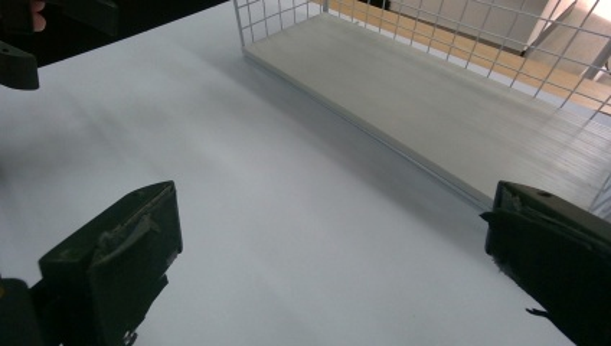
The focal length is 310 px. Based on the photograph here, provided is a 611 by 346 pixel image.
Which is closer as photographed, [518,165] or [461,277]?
[461,277]

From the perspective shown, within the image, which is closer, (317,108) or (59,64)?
(317,108)

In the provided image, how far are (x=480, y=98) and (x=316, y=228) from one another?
22.3 centimetres

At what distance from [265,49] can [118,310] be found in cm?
39.1

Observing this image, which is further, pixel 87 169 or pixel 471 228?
pixel 87 169

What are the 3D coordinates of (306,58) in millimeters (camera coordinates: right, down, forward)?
(2, -141, 386)

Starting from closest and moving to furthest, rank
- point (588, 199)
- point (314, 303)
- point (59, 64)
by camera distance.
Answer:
1. point (314, 303)
2. point (588, 199)
3. point (59, 64)

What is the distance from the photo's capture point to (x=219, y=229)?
250mm

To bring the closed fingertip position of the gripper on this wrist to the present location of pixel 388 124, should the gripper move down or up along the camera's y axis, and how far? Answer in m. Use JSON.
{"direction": "up", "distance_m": 0.053}

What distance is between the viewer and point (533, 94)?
343 millimetres

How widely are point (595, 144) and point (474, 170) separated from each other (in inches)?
4.67

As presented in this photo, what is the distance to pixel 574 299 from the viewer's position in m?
0.065

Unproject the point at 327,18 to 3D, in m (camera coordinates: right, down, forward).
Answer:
(0.033, -0.226, 0.457)

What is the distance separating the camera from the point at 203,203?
0.875 feet

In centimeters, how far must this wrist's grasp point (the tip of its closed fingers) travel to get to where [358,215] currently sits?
14.9

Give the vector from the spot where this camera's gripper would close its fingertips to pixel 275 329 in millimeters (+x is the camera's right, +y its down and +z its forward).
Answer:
(-28, 95, 89)

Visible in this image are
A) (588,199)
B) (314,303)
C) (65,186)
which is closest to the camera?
(314,303)

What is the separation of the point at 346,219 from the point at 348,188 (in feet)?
0.105

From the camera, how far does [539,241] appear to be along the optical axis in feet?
0.231

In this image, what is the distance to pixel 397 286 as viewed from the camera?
0.217m

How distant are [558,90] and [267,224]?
35.7 centimetres

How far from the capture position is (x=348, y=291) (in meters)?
0.215

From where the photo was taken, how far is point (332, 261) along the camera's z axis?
0.230 metres

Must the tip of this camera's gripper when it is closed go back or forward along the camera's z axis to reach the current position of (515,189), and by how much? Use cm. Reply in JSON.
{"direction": "back", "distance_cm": 3.3}

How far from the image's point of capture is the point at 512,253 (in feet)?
0.256

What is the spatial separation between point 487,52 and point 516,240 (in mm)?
454

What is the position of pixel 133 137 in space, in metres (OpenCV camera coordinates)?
(-0.178, -0.036, 0.324)
